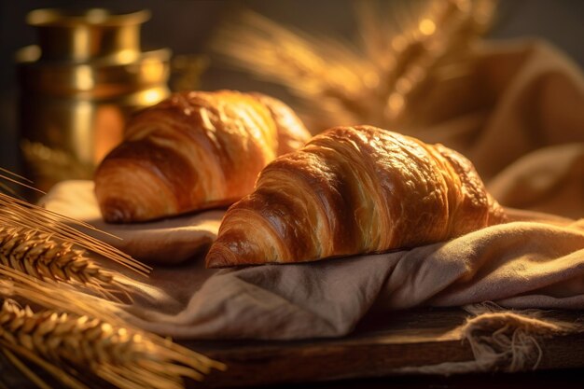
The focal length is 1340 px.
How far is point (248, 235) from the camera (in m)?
0.656
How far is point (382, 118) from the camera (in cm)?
92.3
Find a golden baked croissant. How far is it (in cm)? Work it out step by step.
Location: (354, 201)
Edge pixels: (222, 224), (479, 179)
Apparent span = √((479 − 222)² + (224 − 179)²) = 261 px
True span ≈ 13.0 cm
Distance from the camera = focal length × true span ÷ apparent span = 1340 × 13.0 ÷ 261 = 66.7 cm
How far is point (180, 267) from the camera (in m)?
0.698
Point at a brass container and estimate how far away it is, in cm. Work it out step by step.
Location: (82, 89)
Edge pixels: (35, 186), (121, 14)
Apparent span = √((121 − 35)² + (186 − 14)²) = 192 px
True span ≈ 12.4 cm
Distance from the camera = focal length × true span ÷ apparent span = 1340 × 12.4 ÷ 192 = 86.5 cm
